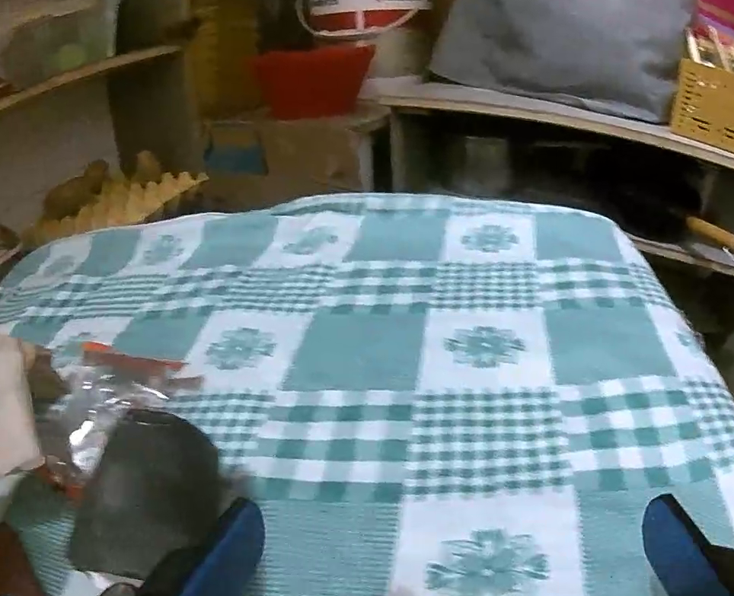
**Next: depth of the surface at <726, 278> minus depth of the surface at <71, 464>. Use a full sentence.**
The depth gap between the surface at <71, 464> and the farther surface at <726, 278> is 57.9 centimetres.

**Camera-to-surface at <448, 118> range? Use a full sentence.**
From where the picture was taken, the surface at <448, 118> is about 84.9 centimetres away.

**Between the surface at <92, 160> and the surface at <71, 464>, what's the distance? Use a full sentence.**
The surface at <71, 464> lies at a distance from the surface at <92, 160> of about 87.8 centimetres.

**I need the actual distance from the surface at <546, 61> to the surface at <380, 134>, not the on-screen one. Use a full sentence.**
The actual distance between the surface at <546, 61> and the surface at <380, 134> is close to 31.8 centimetres.

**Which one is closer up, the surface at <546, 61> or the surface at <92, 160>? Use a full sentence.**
Between the surface at <546, 61> and the surface at <92, 160>, the one that comes first in depth is the surface at <546, 61>.

